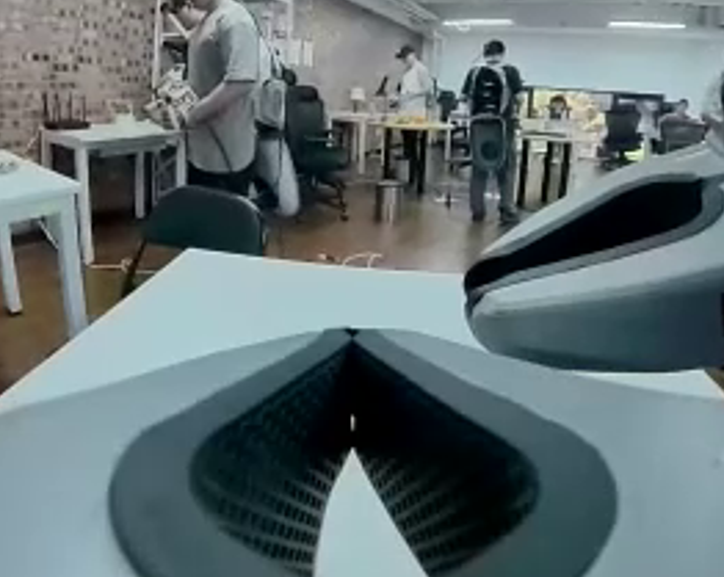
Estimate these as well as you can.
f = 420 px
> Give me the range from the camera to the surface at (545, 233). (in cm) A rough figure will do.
about 16 centimeters
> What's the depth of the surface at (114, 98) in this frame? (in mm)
about 2453 millimeters
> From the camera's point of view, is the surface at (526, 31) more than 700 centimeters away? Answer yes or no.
no
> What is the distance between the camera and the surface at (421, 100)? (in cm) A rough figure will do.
about 377 centimeters
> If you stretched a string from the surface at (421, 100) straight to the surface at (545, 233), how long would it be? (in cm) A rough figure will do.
about 407 centimeters
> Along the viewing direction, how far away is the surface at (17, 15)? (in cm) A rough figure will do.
about 163 centimeters
